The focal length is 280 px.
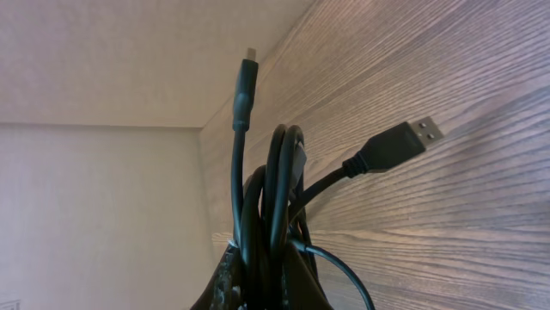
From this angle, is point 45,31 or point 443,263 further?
point 45,31

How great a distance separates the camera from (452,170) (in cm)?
29.2

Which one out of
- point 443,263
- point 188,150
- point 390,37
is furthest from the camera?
point 188,150

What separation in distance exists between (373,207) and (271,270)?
0.34 meters

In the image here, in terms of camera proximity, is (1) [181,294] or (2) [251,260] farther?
(1) [181,294]

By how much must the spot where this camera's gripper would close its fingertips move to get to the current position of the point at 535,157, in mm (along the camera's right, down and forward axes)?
(224, -32, 140)

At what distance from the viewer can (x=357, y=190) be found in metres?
0.41

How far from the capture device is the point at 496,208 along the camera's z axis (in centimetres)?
26.0

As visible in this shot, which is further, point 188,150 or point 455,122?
point 188,150

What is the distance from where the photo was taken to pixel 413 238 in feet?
1.09

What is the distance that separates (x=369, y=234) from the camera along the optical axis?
1.279 feet

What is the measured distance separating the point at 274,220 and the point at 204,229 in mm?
997

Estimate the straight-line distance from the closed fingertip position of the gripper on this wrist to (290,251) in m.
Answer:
0.01

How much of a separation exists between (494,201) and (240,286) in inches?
11.53

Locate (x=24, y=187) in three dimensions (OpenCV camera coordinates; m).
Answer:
(-0.699, 0.095, 0.778)

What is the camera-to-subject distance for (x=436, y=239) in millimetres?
310

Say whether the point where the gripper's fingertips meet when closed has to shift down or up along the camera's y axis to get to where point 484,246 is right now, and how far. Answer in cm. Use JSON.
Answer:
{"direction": "down", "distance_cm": 5.6}

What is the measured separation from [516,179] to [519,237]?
5.2 centimetres

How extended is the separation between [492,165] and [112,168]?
97.5cm

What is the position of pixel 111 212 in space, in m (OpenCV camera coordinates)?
(-0.510, 0.185, 0.877)

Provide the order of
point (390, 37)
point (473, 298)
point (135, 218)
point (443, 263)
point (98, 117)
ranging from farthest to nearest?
point (135, 218) → point (98, 117) → point (390, 37) → point (443, 263) → point (473, 298)

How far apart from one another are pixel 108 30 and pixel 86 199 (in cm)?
59.5

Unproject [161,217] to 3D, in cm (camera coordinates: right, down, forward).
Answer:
(-38.1, 21.8, 95.1)

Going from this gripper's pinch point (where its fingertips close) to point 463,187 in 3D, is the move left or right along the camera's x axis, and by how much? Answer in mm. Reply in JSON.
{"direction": "right", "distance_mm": 196}

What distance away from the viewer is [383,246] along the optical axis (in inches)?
14.61

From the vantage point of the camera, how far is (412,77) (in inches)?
12.84

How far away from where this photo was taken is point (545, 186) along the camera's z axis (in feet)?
0.76
